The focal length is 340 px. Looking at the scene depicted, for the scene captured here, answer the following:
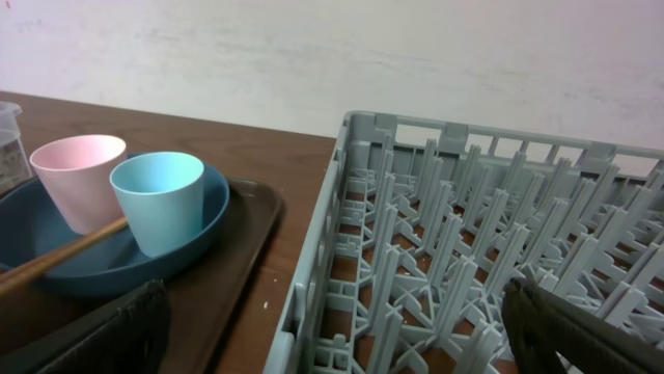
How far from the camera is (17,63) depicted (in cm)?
65.3

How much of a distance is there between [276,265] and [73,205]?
7.73 inches

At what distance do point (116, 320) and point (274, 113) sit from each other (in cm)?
57.1

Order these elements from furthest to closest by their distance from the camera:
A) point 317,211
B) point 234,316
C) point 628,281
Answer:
point 628,281 → point 234,316 → point 317,211

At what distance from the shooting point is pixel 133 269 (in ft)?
0.837

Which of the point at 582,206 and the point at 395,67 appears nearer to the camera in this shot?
the point at 582,206

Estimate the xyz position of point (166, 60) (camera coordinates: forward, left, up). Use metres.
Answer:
(0.602, 0.292, 0.224)

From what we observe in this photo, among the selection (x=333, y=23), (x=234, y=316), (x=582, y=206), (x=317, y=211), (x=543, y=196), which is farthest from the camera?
(x=333, y=23)

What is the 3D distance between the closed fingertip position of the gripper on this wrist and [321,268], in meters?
0.151

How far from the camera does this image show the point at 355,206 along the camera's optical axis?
1.337ft

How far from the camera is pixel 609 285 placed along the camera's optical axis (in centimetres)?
32.9

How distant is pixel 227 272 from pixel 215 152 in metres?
0.267

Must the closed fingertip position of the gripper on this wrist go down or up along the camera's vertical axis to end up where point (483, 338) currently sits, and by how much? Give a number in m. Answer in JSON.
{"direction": "down", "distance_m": 0.048}

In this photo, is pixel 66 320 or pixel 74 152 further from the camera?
pixel 74 152

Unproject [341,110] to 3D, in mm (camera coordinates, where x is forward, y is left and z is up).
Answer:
(597, -23, 132)

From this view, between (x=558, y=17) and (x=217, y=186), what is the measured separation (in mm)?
528

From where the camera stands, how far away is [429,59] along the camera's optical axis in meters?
0.535

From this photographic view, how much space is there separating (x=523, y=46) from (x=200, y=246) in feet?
1.736

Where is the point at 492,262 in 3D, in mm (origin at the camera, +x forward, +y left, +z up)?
(340, -166, -78)

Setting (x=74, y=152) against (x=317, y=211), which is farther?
(x=74, y=152)

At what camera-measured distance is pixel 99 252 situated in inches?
12.58

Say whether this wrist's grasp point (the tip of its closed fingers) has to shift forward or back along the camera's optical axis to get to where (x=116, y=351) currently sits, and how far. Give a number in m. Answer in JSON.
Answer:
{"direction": "back", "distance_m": 0.021}

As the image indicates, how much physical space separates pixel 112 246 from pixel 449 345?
0.320m

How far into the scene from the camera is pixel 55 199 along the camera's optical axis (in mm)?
309

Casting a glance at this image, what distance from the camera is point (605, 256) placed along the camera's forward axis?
347 millimetres

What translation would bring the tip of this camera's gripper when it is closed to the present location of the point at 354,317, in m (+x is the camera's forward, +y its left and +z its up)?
(0.179, -0.021, -0.073)

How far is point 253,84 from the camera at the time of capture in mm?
599
